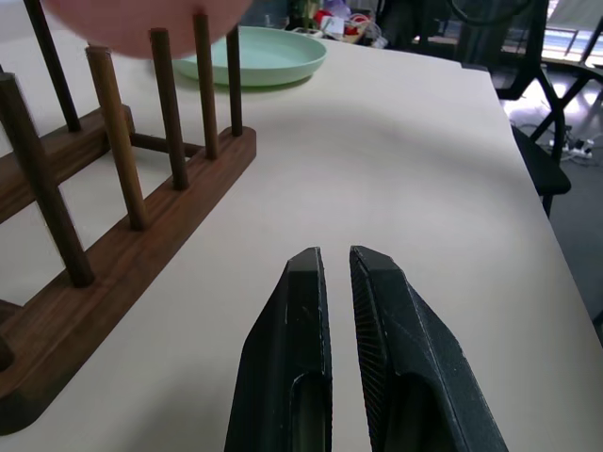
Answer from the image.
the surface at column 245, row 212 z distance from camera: 22.3 cm
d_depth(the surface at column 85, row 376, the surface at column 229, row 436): 8.2 cm
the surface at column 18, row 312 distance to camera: 13.8 cm
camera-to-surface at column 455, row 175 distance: 28.2 cm
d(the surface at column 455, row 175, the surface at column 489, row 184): 2.5 cm
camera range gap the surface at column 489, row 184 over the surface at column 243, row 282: 9.7 cm
